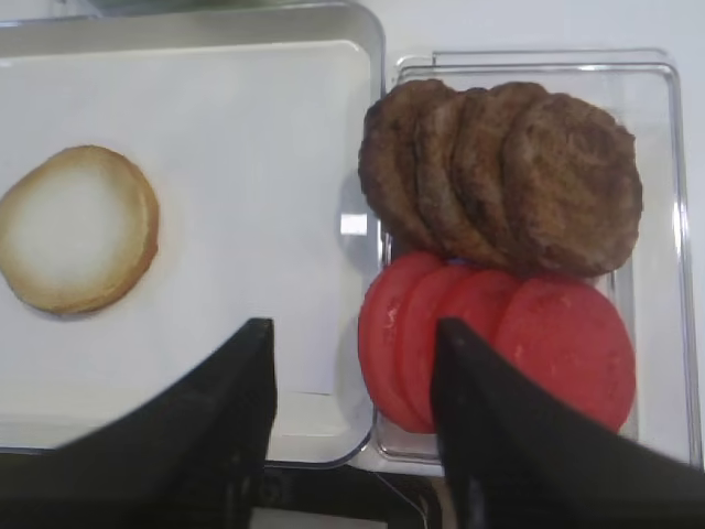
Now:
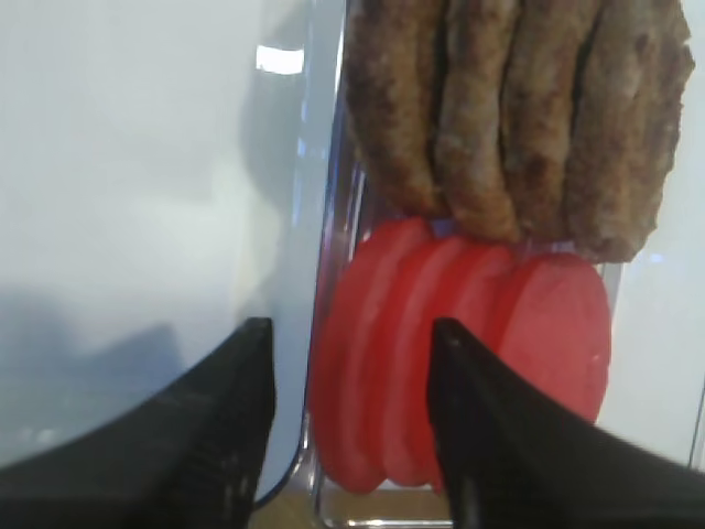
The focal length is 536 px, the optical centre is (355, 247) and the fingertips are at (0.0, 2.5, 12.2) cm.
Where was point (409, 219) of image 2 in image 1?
[419, 253]
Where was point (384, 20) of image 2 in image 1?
[372, 147]
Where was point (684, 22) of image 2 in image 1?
[603, 114]
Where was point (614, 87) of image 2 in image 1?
[517, 156]
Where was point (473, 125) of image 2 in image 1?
[434, 190]
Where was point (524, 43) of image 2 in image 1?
[459, 144]
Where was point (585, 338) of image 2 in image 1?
[600, 342]
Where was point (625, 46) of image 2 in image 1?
[521, 133]
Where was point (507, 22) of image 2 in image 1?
[444, 135]
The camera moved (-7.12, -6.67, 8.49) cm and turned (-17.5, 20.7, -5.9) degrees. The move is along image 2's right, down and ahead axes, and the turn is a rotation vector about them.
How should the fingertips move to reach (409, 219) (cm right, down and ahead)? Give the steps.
Same point in image 1: (419, 253)
Lens distortion: small
With the camera's turn undone = (419, 253) rotated by (17.5, -20.7, 5.9) degrees = (228, 78)
Parallax in x = 228 − 409 = -181 px
Pixels from centre = 228 − 355 = -127 px
Depth = (focal length × move right − pixels from centre × move ahead) / parallax = (536 × (-7.12) − (-127) × 8.49) / (-181) = (-3816.32 − (-1078.23)) / (-181) = -2738.09 / (-181) = 15.1 cm
Right of the camera = (x − centre x) × depth / focal length = (409 − 355) × 15.1 / 536 = 1.5 cm
Down from the camera = (y − centre y) × depth / focal length = (219 − 247) × 15.1 / 536 = -0.8 cm
Offset = (right, down, depth) − fingertips = (1.5, -0.8, 15.1) − (0.0, 2.5, 12.2) = (1.5, -3.3, 2.9) cm
Would the fingertips close on that exact spot? no
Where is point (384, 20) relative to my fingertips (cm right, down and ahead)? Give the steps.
Same point in image 1: (372, 147)
Lens distortion: small
With the camera's turn undone = (372, 147) rotated by (17.5, -20.7, 5.9) degrees = (182, -60)
Parallax in x = 182 − 384 = -202 px
Pixels from centre = 182 − 355 = -173 px
Depth = (focal length × move right − pixels from centre × move ahead) / parallax = (536 × (-7.12) − (-173) × 8.49) / (-202) = (-3816.32 − (-1468.77)) / (-202) = -2347.55 / (-202) = 11.6 cm
Right of the camera = (x − centre x) × depth / focal length = (384 − 355) × 11.6 / 536 = 0.6 cm
Down from the camera = (y − centre y) × depth / focal length = (20 − 247) × 11.6 / 536 = -4.9 cm
Offset = (right, down, depth) − fingertips = (0.6, -4.9, 11.6) − (0.0, 2.5, 12.2) = (0.6, -7.4, -0.6) cm
Would the fingertips close on that exact spot? no
